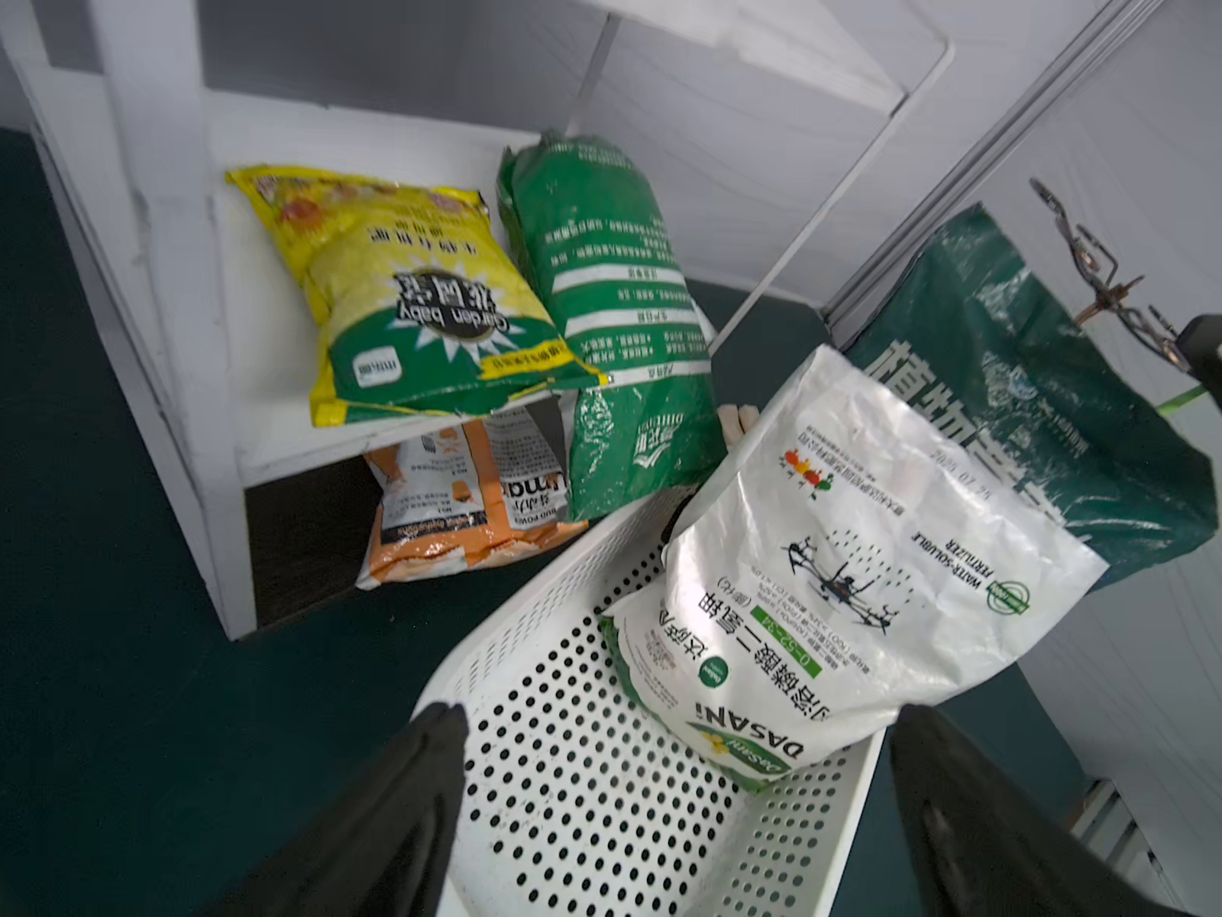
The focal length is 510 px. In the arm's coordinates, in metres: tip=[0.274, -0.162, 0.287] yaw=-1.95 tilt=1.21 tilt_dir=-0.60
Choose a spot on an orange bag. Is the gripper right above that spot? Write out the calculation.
Orange bag: pixel (472, 507)
Going straight down, the gripper lands at: (425, 838)
Offset right in the picture ≈ -0.029 m (as if seen from straight overhead; perspective puts the point's pixel right of the landing spot)
Offset up in the picture ≈ 0.148 m
Picture right, in the arm's axes = (cos(yaw), sin(yaw)) = (cos(-1.95), sin(-1.95)) = (-0.370, -0.929)
Picture up, in the arm's axes = (-sin(yaw), cos(yaw)) = (0.929, -0.370)
Move = offset right × picture right + offset up × picture up = -0.029 × (-0.370, -0.929) + 0.148 × (0.929, -0.370) = (0.148, -0.028) m
New position = tip + move = (0.274, -0.162) + (0.148, -0.028) = (0.422, -0.190) m
Distance to move = √(0.148² + (-0.028)²) = 0.151 m
Lined up (within 0.02 m)? 0.151 ≥ 0.02, so no
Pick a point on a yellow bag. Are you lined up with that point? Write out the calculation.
Yellow bag: pixel (437, 338)
Going straight down, the gripper lands at: (425, 838)
Offset right in the picture ≈ -0.068 m (as if seen from straight overhead; perspective puts the point's pixel right of the landing spot)
Offset up in the picture ≈ 0.133 m
Picture right, in the arm's axes = (cos(yaw), sin(yaw)) = (cos(-1.95), sin(-1.95)) = (-0.370, -0.929)
Picture up, in the arm's axes = (-sin(yaw), cos(yaw)) = (0.929, -0.370)
Move = offset right × picture right + offset up × picture up = -0.068 × (-0.370, -0.929) + 0.133 × (0.929, -0.370) = (0.149, 0.014) m
New position = tip + move = (0.274, -0.162) + (0.149, 0.014) = (0.423, -0.148) m
Distance to move = √(0.149² + 0.014²) = 0.150 m
Lined up (within 0.02 m)? 0.150 ≥ 0.02, so no
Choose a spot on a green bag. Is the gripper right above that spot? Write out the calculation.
Green bag: pixel (976, 348)
Going straight down, the gripper lands at: (425, 838)
Offset right in the picture ≈ 0.188 m
Offset up in the picture ≈ 0.200 m
Picture right, in the arm's axes = (cos(yaw), sin(yaw)) = (cos(-1.95), sin(-1.95)) = (-0.370, -0.929)
Picture up, in the arm's axes = (-sin(yaw), cos(yaw)) = (0.929, -0.370)
Move = offset right × picture right + offset up × picture up = 0.188 × (-0.370, -0.929) + 0.200 × (0.929, -0.370) = (0.116, -0.249) m
New position = tip + move = (0.274, -0.162) + (0.116, -0.249) = (0.390, -0.411) m
Distance to move = √(0.116² + (-0.249)²) = 0.275 m
Lined up (within 0.02 m)? 0.275 ≥ 0.02, so no
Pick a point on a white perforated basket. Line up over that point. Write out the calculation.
White perforated basket: pixel (605, 826)
Going straight down, the gripper lands at: (425, 838)
Offset right in the picture ≈ 0.107 m
Offset up in the picture ≈ 0.009 m
Picture right, in the arm's axes = (cos(yaw), sin(yaw)) = (cos(-1.95), sin(-1.95)) = (-0.370, -0.929)
Picture up, in the arm's axes = (-sin(yaw), cos(yaw)) = (0.929, -0.370)
Move = offset right × picture right + offset up × picture up = 0.107 × (-0.370, -0.929) + 0.009 × (0.929, -0.370) = (-0.031, -0.103) m
New position = tip + move = (0.274, -0.162) + (-0.031, -0.103) = (0.243, -0.265) m
Distance to move = √((-0.031)² + (-0.103)²) = 0.108 m
Already lined up (within 0.02 m)? 0.108 ≥ 0.02, so no
